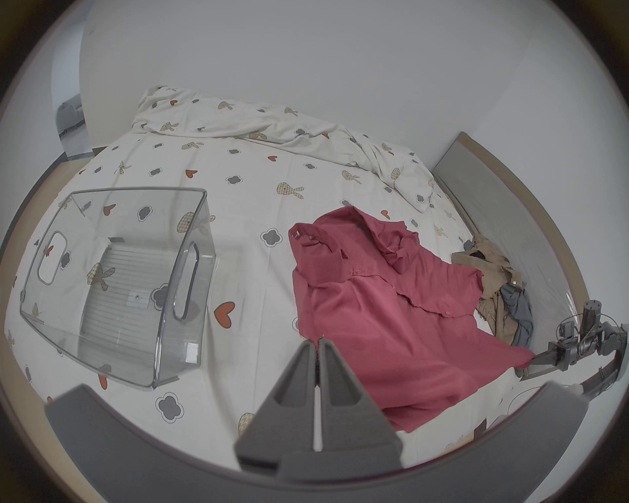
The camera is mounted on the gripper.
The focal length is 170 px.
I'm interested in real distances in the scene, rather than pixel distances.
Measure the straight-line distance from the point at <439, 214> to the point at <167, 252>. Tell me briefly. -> Approximately 102.8 centimetres.
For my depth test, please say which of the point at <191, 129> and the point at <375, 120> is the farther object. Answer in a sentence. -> It would be the point at <375, 120>.
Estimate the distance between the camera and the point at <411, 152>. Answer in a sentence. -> The point at <411, 152> sits about 89.6 centimetres away.
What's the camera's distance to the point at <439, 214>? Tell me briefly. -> About 71.3 centimetres from the camera.
